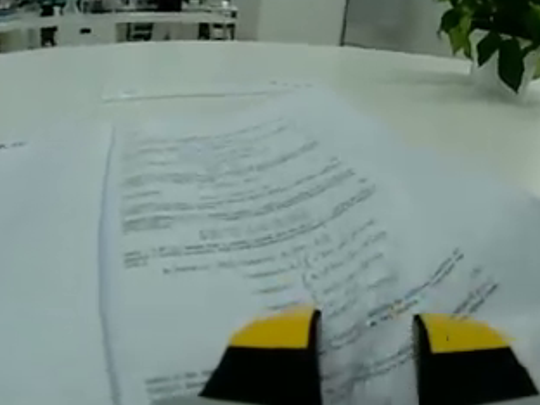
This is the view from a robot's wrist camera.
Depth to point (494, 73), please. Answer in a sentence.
Seen from the camera, point (494, 73) lies at a depth of 57.3 centimetres.
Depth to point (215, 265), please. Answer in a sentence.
Seen from the camera, point (215, 265) lies at a depth of 15.1 centimetres.
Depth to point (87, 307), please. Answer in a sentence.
Seen from the camera, point (87, 307) lies at a depth of 12.6 centimetres.
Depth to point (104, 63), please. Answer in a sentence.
Seen from the camera, point (104, 63) lies at a depth of 60.1 centimetres.
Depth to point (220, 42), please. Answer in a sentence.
Seen from the camera, point (220, 42) lies at a depth of 92.1 centimetres.
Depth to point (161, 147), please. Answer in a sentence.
Seen from the camera, point (161, 147) lies at a depth of 25.3 centimetres.
